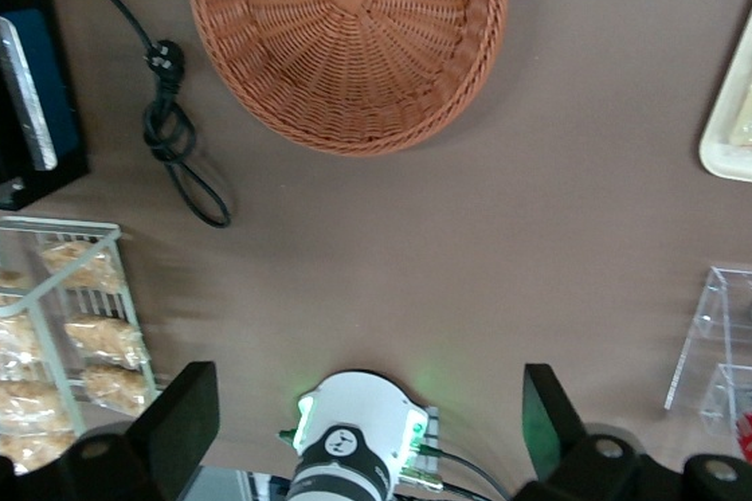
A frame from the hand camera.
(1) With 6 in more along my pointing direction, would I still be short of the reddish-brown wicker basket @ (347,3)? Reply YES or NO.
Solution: YES
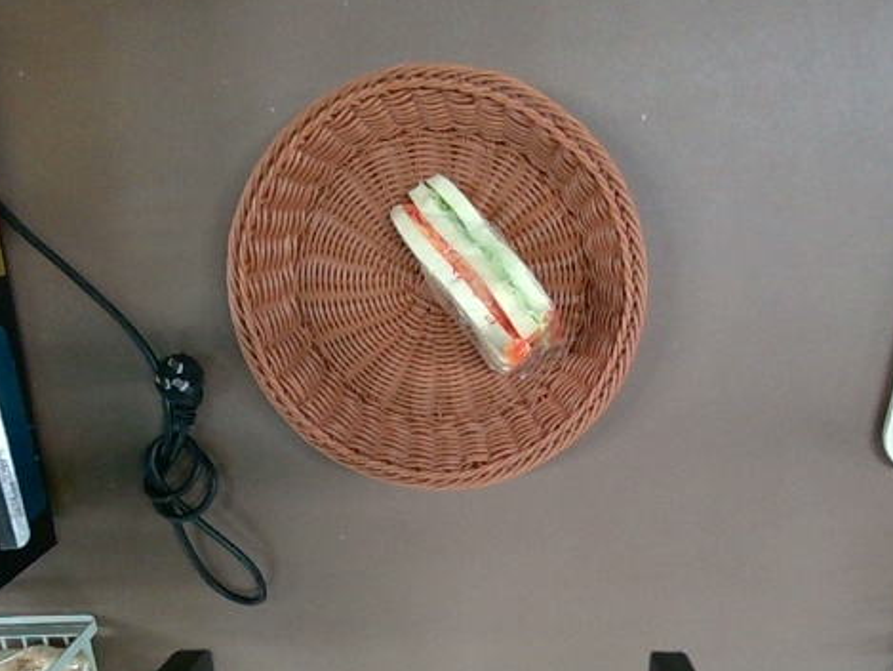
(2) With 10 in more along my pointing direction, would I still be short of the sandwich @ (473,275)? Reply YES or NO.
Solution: YES
